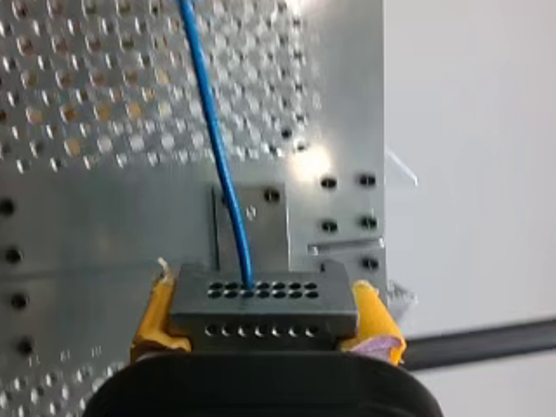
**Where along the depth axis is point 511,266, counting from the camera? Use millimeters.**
441 millimeters

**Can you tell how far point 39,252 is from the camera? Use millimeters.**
330 millimeters

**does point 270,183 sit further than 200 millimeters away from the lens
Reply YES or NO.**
YES

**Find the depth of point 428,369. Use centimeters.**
43.8 centimeters

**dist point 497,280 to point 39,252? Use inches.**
13.9 inches

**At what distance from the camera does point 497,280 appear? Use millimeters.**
441 millimeters

